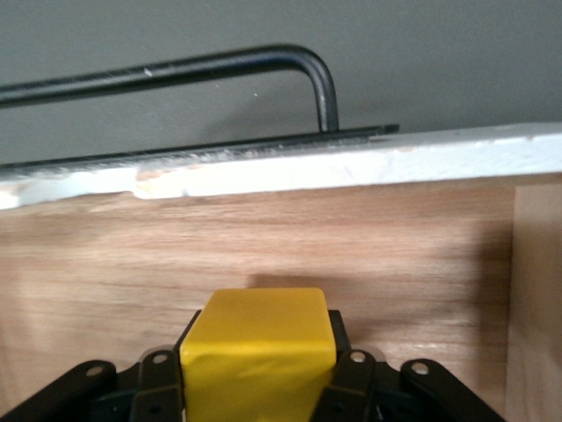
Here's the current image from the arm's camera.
Operator: Please give distance of the point at (x=25, y=65) from the point at (x=430, y=270). I need it in inches.
Robot: 13.2 inches
Operator: Find the distance between the point at (x=521, y=221) and the camera. I need it in inches.
Robot: 5.4 inches
Operator: The point at (x=25, y=65) or the point at (x=524, y=134): which one is farther away from the camera?
Robot: the point at (x=25, y=65)
